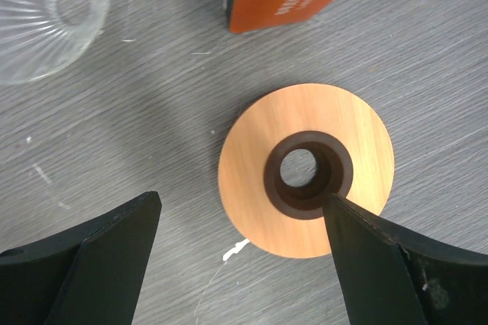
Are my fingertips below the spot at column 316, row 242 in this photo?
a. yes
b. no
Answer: b
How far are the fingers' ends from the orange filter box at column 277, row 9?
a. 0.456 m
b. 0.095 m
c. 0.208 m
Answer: b
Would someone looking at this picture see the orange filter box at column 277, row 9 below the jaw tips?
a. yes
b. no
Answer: b
